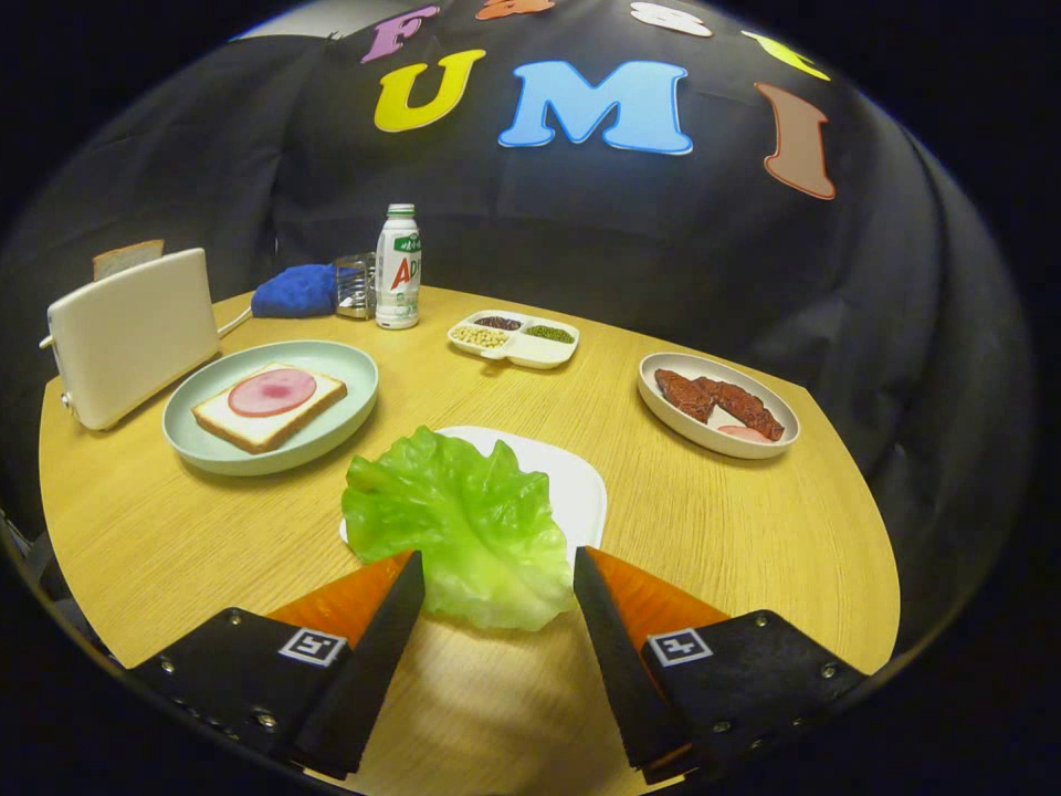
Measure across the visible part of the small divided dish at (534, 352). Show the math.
True span ≈ 16.5 cm
Opposite edges: (453, 326), (574, 350)
Span in pixels = √((574 − 453)² + (350 − 326)²) = 123 px
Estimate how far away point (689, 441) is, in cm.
31.3
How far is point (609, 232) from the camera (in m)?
0.52
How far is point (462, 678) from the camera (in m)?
0.12
